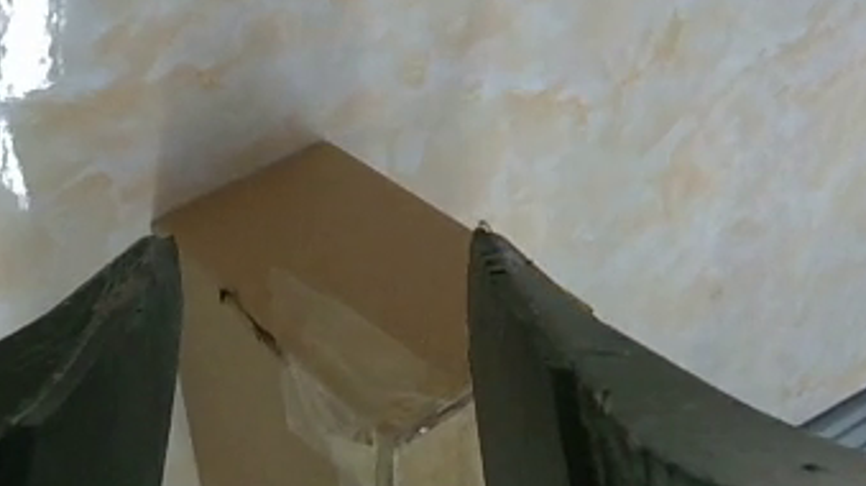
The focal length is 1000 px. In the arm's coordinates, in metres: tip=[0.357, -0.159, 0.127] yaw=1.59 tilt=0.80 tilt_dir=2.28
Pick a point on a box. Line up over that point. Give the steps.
Box: pixel (328, 379)
Going straight down, the gripper lands at: (27, 71)
Gap right in the image: about 0.029 m
Gap up in the image: about -0.056 m
Image right, in the arm's axes = (cos(yaw), sin(yaw)) = (cos(1.59), sin(1.59)) = (-0.019, 1.000)
Image up, in the arm's axes = (-sin(yaw), cos(yaw)) = (-1.000, -0.019)
Move = gap right * image right + gap up * image up = 0.029 * (-0.019, 1.000) + (-0.056) * (-1.000, -0.019) = (0.055, 0.030) m
Target = tip + move = (0.357, -0.159) + (0.055, 0.030) = (0.412, -0.129) m
Distance to move = sqrt(0.055^2 + 0.030^2) = 0.063 m
Lined up to begin with (within 0.02 m)? 0.063 >= 0.02, so no
